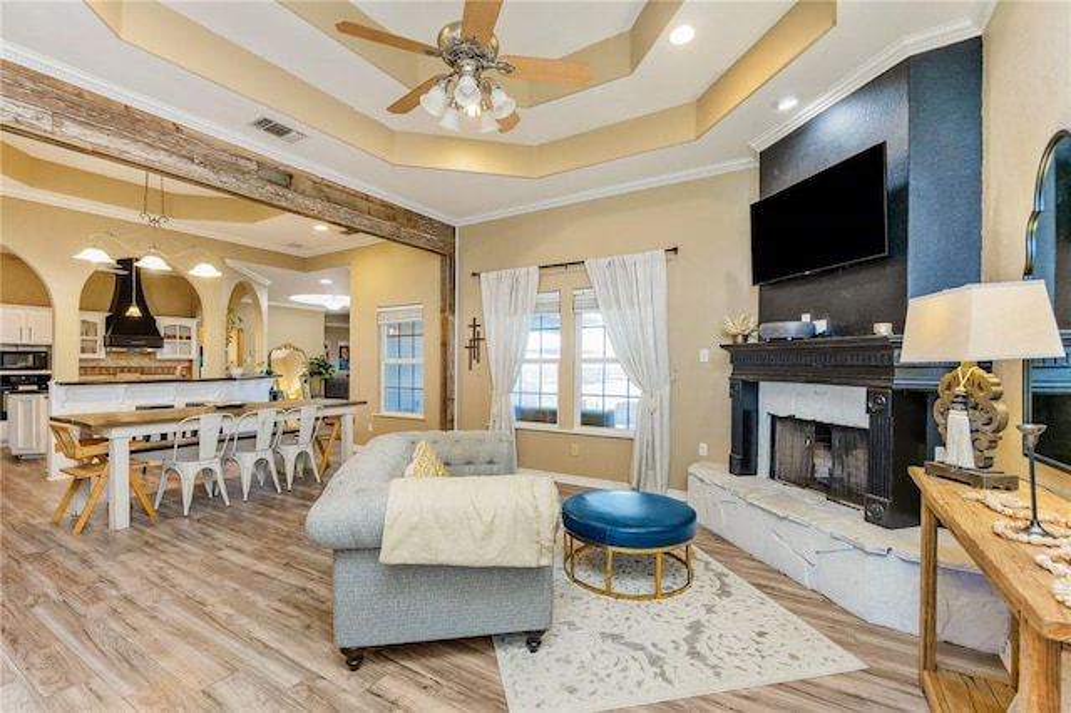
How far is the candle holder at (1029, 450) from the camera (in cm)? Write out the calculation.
Edges: (1031, 422), (1034, 536)
True size ≈ 33.7 cm
Size in the image = √((1034 - 1031)² + (536 - 422)²) = 114 px
Focal length ≈ 460 px
Distance from the camera = focal length · true size / size in the image = 460 · 33.7 / 114 = 136.0 cm
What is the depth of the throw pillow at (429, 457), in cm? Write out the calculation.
Edges: (404, 474), (449, 474)
True size ≈ 25.6 cm
Size in the image = 449 - 404 = 45 px
Distance from the camera = focal length · true size / size in the image = 460 · 25.6 / 45 = 261.7 cm
